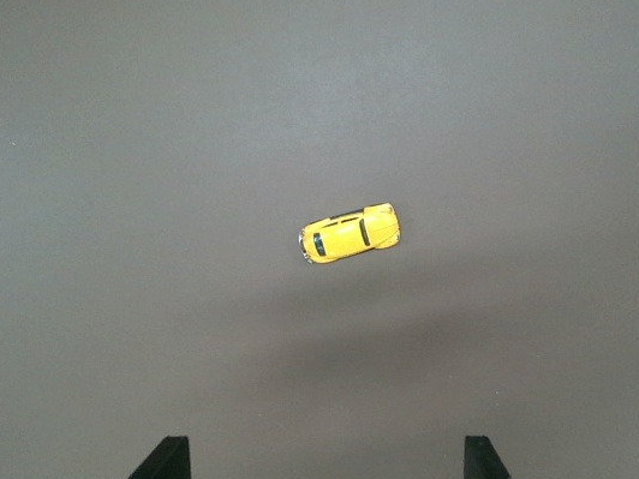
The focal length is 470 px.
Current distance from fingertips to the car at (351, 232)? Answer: The separation between the fingertips and the car at (351, 232) measures 34.2 cm.
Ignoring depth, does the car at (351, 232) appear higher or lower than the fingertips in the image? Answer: In the image, the car at (351, 232) appears higher than the fingertips.
